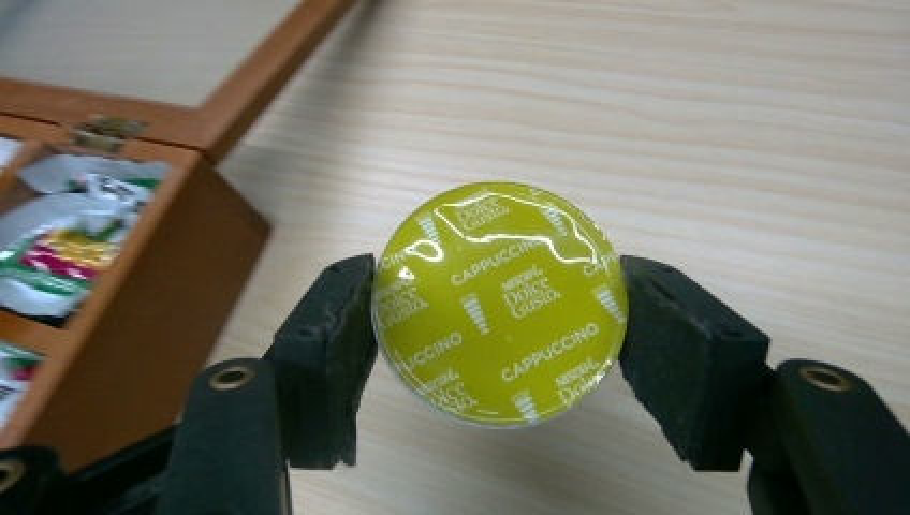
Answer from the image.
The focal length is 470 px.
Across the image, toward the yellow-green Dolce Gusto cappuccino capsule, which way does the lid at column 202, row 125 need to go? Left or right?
right

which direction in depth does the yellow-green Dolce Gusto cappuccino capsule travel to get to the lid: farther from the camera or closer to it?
farther

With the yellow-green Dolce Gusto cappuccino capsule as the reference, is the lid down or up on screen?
up

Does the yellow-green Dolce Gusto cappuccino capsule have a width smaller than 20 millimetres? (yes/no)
no

